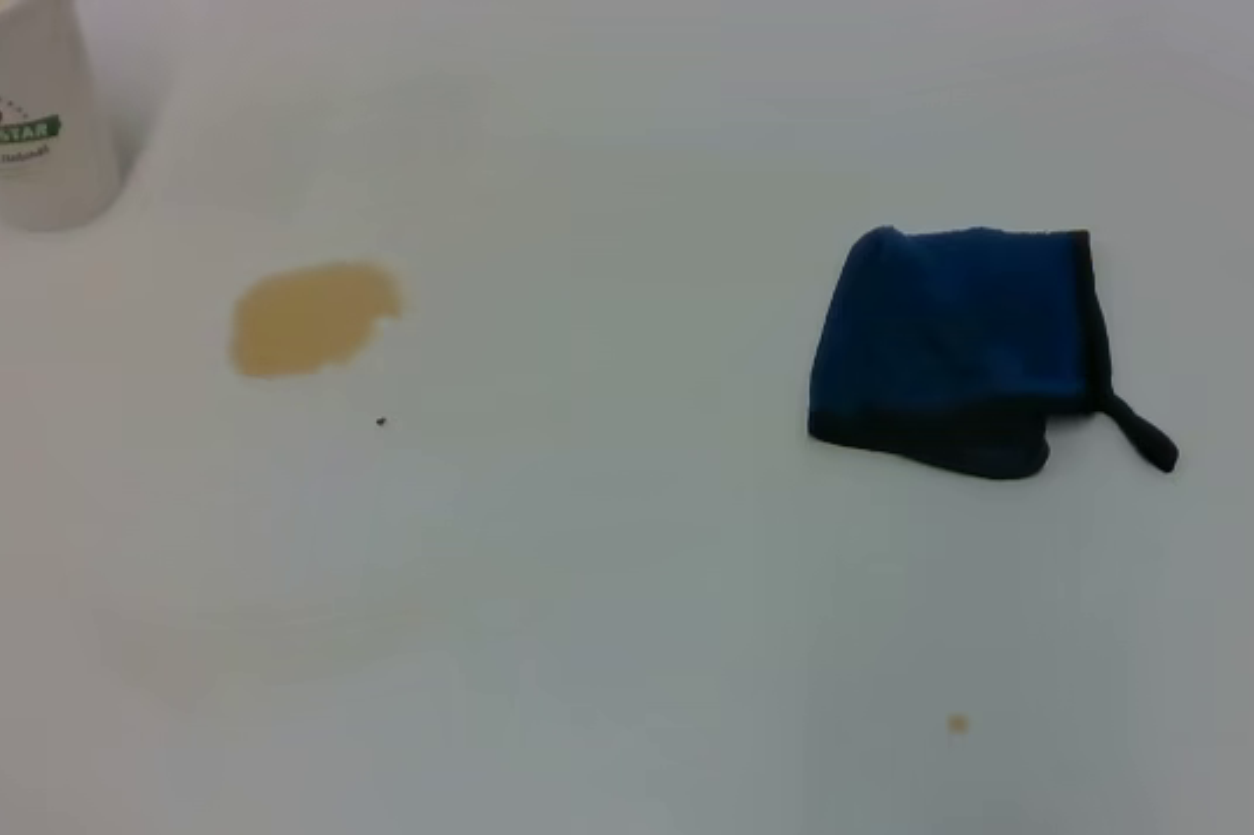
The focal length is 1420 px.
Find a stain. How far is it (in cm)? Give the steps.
Position in the image: (317, 316)
Edge pixels: (231, 334), (402, 303)
Size in the image = √((402 − 231)² + (334 − 303)²) = 174 px
Actual size ≈ 7.3 cm
Depth = focal length × actual size / size in the image = 1420 × 7.3 / 174 = 59.6 cm
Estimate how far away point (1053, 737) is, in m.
0.512
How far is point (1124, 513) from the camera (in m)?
0.566
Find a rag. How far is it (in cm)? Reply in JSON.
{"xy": [953, 349], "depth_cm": 59.9}
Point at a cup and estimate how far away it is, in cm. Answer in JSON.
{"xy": [31, 129], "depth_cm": 60.2}
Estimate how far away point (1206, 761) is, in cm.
50.8
